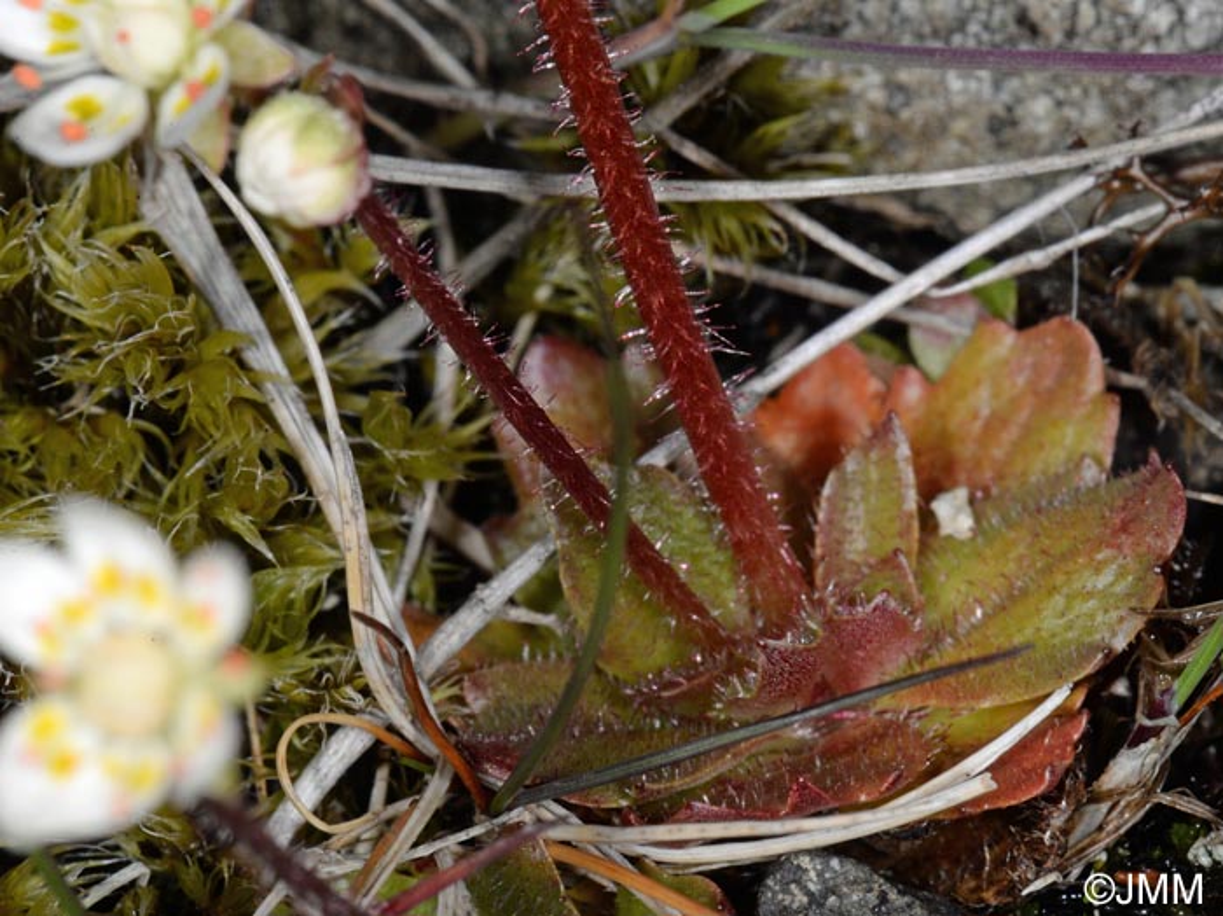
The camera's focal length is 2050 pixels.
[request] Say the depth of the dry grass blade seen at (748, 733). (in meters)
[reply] Approx. 0.074 m
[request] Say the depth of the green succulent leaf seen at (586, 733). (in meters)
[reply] Approx. 0.084 m
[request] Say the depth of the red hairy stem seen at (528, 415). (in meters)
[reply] Approx. 0.075 m
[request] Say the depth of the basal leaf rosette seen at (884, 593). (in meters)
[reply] Approx. 0.080 m
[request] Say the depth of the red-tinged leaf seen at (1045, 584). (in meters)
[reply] Approx. 0.085 m
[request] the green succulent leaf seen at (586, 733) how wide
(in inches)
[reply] Approx. 0.2 in
